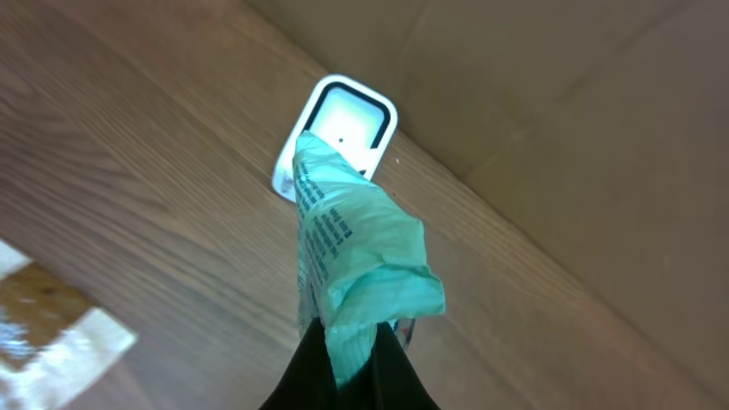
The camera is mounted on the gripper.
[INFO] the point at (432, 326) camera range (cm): 38.8
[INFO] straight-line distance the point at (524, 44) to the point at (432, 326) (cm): 27.9
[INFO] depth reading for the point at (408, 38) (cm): 36.6
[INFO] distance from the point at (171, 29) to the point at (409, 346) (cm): 44.7
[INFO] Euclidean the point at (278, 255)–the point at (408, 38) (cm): 25.3
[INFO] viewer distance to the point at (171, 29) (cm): 43.0
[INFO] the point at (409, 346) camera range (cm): 37.6
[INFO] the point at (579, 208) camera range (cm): 37.5
